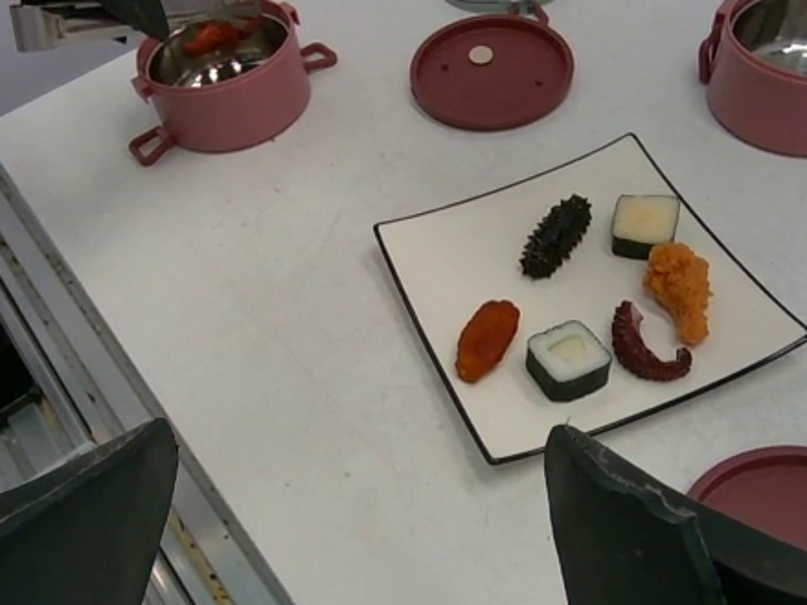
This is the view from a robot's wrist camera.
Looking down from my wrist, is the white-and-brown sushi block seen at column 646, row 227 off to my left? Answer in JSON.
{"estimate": false}
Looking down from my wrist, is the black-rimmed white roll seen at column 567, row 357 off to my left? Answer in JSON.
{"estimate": false}
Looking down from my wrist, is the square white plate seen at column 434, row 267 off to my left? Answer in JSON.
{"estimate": false}
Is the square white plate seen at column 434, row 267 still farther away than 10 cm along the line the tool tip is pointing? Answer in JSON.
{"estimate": true}
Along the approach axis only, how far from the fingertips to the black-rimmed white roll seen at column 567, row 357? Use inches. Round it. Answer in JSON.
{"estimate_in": 8}
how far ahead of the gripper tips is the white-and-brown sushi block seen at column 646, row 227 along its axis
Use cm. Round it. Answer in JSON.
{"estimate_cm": 30}
